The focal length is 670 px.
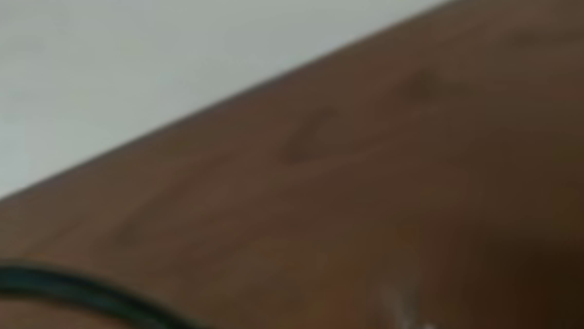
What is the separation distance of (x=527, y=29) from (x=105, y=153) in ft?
1.121

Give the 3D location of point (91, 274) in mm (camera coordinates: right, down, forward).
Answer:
(-139, 76, 461)

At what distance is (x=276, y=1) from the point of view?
1.592 feet

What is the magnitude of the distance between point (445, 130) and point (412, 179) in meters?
0.042

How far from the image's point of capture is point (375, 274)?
0.366 metres

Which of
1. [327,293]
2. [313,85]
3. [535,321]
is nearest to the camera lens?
[535,321]

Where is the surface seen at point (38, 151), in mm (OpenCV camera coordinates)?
(-209, -11, 546)

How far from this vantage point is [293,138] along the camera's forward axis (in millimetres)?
476

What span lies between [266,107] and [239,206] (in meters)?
0.099

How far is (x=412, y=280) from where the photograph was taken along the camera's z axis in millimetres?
354

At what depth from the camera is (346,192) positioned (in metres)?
0.417

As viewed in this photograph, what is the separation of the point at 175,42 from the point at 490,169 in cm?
24.9

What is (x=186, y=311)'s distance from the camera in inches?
15.85

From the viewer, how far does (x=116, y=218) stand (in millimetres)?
492

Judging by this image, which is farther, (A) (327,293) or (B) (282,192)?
(B) (282,192)

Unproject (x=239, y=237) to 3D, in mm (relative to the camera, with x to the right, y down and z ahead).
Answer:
(-34, 47, 429)

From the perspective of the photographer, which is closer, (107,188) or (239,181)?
(239,181)

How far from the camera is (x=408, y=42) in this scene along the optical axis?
49.8 centimetres

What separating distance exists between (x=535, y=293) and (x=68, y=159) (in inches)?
15.32

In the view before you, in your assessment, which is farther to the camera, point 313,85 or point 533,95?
point 313,85

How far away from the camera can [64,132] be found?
1.768 feet

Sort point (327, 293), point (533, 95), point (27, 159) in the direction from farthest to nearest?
point (27, 159)
point (533, 95)
point (327, 293)

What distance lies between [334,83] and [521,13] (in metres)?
0.141
